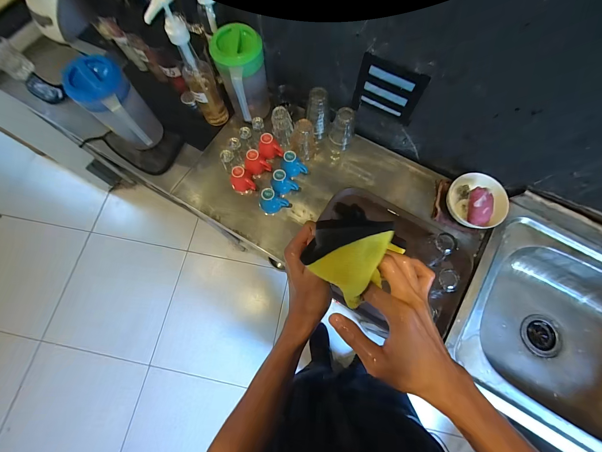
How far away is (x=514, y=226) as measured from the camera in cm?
68.3

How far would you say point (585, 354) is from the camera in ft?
2.315

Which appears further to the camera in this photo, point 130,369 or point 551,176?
point 130,369

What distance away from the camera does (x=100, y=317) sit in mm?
1301

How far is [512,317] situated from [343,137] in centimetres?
71.7

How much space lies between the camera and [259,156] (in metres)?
0.730

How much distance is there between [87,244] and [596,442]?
2.161 metres

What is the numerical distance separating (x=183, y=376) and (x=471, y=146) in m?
1.556

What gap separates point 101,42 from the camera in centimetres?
87.8

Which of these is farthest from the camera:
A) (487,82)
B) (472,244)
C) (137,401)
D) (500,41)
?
(137,401)

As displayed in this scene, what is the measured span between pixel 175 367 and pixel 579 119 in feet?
5.574

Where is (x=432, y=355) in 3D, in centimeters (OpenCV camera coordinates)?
(12.0, 11.8, 23.3)

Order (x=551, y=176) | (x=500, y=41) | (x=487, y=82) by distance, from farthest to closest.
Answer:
1. (x=551, y=176)
2. (x=487, y=82)
3. (x=500, y=41)

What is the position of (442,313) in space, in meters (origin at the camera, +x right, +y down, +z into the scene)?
(0.355, 0.218, 0.639)

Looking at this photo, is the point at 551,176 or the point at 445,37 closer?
the point at 445,37

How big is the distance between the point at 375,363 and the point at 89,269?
5.814 feet

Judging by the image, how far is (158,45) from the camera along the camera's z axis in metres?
0.709

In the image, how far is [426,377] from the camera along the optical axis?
0.745 feet

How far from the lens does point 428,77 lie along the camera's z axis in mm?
538

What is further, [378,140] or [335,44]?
[378,140]

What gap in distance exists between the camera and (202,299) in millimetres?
1436

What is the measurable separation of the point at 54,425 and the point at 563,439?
1.987 metres

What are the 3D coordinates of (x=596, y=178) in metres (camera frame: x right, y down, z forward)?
(0.626, -0.100, 0.539)
